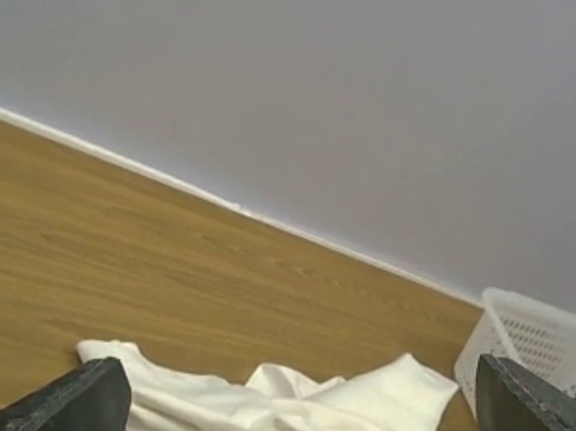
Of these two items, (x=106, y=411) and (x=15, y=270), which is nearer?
(x=106, y=411)

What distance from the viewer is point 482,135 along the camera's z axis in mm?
837

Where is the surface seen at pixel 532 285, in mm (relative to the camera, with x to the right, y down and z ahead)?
(353, 101, 1023)

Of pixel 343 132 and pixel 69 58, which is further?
pixel 343 132

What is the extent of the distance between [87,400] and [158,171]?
0.68m

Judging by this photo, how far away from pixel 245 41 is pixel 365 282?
31.8cm

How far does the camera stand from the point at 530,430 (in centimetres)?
10.7

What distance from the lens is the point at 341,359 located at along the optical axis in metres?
0.73

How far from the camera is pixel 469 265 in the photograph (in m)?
0.97

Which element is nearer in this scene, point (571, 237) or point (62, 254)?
point (62, 254)

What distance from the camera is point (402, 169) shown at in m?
0.85

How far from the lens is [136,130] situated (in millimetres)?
762

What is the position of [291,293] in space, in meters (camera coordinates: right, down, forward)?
(0.004, 0.083, 0.766)

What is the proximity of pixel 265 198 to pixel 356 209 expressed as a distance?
11.4cm

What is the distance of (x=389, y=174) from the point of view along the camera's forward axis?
851 mm

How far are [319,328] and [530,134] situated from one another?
343 mm

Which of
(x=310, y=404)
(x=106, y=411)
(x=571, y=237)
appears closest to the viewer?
(x=106, y=411)

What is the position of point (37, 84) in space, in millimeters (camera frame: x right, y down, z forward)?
(-236, -123, 716)

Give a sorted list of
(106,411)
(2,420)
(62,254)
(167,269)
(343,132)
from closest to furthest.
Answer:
(2,420) → (106,411) → (62,254) → (167,269) → (343,132)

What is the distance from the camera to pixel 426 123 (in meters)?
0.81

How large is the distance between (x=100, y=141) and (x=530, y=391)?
69.8 centimetres

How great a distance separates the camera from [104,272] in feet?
2.07

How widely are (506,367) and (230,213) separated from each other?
693 mm
